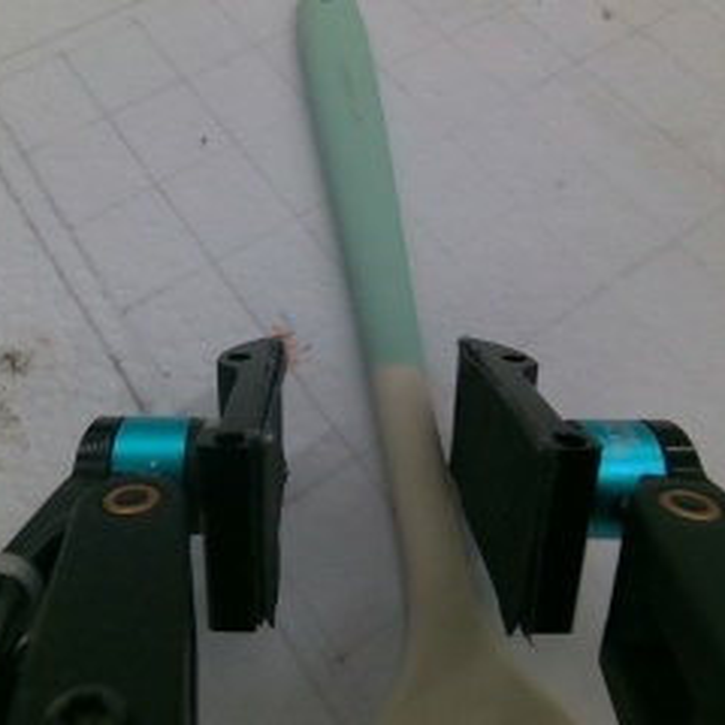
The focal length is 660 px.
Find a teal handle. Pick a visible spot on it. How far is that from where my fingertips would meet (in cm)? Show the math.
Where the fingertips would meet: pixel (364, 405), depth ≈ 11.4 cm
Teal handle: pixel (342, 83), depth ≈ 14.9 cm
Forward = object depth - fingertip depth = 14.9 - 11.4 = 3.5 cm
Right of the fingertips ≈ -0.2 cm
Down from the fingertips ≈ -7.1 cm
Total distance = √(forward² + right² + down²) = √(3.5² + (-0.2)² + (-7.1)²) = 7.9 cm
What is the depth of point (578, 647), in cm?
9.8
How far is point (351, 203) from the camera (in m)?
0.133
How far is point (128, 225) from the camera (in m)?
0.134
